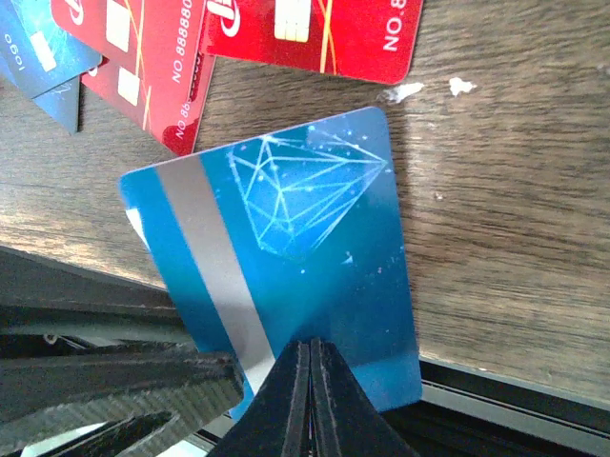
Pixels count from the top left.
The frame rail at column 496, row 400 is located 62 mm from the end effector's fingertips.
